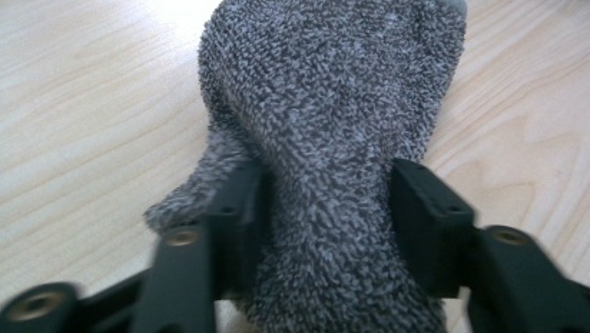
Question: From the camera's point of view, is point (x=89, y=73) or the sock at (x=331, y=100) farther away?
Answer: Point (x=89, y=73) is the more distant one.

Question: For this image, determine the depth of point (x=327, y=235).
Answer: It's 7.1 cm away.

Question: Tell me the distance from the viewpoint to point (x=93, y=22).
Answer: Estimated at 16.7 cm.

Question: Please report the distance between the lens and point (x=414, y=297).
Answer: 6.8 cm or so.

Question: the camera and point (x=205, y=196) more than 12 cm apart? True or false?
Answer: False

